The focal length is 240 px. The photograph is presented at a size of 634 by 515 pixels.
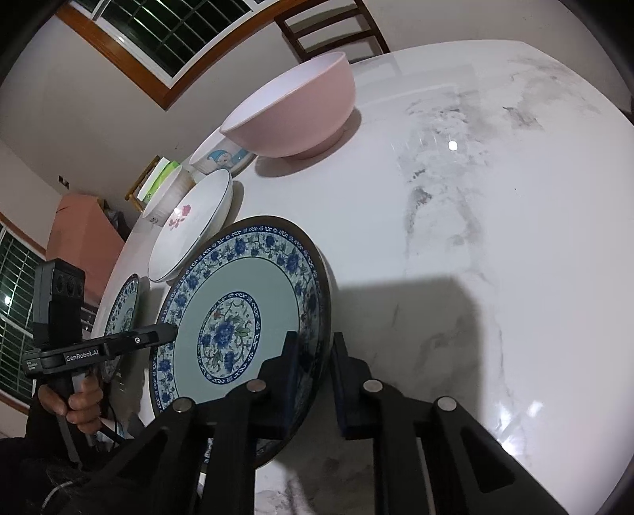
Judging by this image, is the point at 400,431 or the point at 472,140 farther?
the point at 472,140

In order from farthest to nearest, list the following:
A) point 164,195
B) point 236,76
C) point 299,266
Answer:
point 236,76 > point 164,195 > point 299,266

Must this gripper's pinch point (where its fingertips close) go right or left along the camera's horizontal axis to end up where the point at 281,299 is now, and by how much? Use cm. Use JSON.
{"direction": "left", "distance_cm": 2.1}

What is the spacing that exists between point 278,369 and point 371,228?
0.106 m

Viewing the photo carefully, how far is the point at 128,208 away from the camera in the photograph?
1.857m

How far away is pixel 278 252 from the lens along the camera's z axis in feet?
0.543

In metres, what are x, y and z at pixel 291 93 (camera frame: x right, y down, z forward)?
(-0.016, -0.134, 0.143)

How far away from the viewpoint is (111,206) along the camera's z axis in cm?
184.8

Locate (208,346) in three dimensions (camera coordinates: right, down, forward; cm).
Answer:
(-8.4, 5.8, 17.7)

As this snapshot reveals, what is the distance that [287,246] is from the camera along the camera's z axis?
160 millimetres

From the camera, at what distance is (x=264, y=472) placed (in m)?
0.109

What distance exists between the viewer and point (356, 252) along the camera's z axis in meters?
0.151

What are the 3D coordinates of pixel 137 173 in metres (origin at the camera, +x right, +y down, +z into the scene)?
(-1.405, -0.807, 1.452)

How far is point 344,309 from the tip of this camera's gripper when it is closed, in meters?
0.025

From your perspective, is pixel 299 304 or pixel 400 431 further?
pixel 299 304

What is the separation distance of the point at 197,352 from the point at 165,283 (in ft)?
0.524

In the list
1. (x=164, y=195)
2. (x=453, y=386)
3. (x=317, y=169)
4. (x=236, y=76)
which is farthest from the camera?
(x=236, y=76)

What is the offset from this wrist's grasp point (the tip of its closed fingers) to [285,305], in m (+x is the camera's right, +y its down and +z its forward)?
(-0.018, -0.017, 0.021)

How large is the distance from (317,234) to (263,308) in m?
0.066

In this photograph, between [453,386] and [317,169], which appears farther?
[317,169]

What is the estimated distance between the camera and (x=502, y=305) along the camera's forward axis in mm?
91

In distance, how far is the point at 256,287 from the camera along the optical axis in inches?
6.77

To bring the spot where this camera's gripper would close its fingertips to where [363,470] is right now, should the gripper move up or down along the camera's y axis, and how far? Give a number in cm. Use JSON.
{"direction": "down", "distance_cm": 5.8}

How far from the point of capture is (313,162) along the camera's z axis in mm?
230

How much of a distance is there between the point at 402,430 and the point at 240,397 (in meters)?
0.051

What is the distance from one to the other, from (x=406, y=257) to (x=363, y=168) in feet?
0.314

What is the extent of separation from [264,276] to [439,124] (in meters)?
0.200
